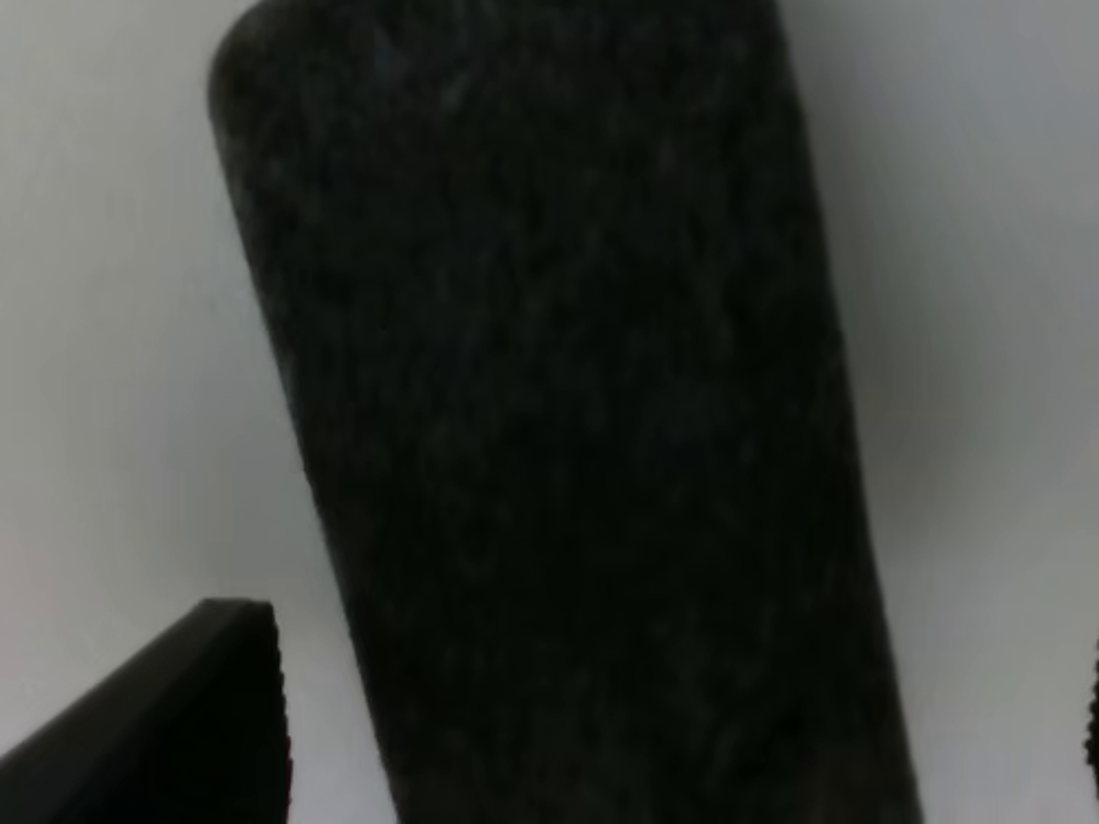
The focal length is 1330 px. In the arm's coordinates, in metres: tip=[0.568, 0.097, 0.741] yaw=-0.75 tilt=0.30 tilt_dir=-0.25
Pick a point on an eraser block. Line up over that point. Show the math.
Eraser block: pixel (547, 382)
Spot straight below the gripper: (705, 628)
Offset right in the image ≈ -0.015 m
Offset up in the image ≈ 0.026 m
Image right, in the arm's axes = (cos(yaw), sin(yaw)) = (cos(-0.75), sin(-0.75)) = (0.732, -0.682)
Image up, in the arm's axes = (-sin(yaw), cos(yaw)) = (0.682, 0.732)
Move = offset right × image right + offset up × image up = -0.015 × (0.732, -0.682) + 0.026 × (0.682, 0.732) = (0.007, 0.029) m
Goal = tip + move = (0.568, 0.097) + (0.007, 0.029) = (0.575, 0.126) m
Length of the move = √(0.007² + 0.029²) = 0.030 m
Already lined up (within 0.02 m)? 0.030 ≥ 0.02, so no
